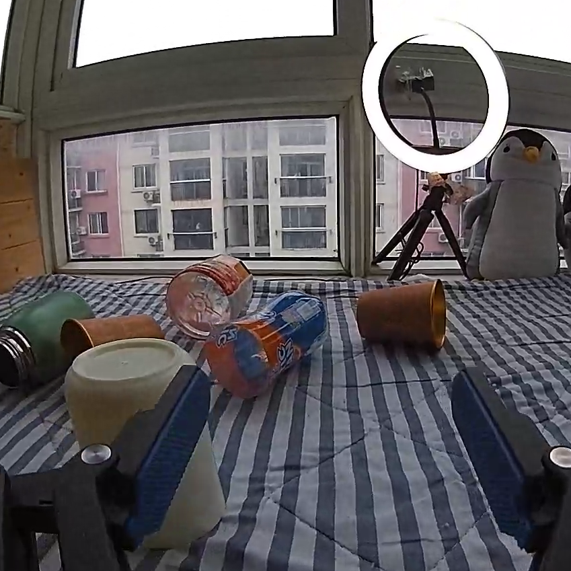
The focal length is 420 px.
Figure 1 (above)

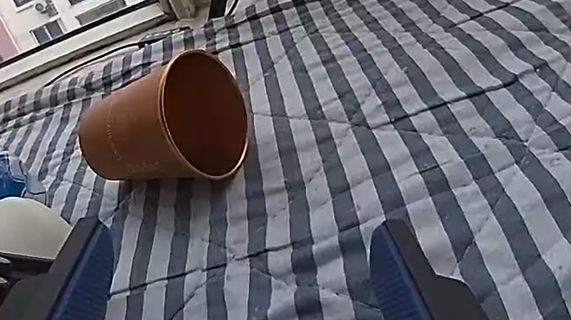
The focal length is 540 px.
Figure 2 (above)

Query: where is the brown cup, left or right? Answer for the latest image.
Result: Left.
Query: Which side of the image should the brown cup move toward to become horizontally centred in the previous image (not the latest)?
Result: Left.
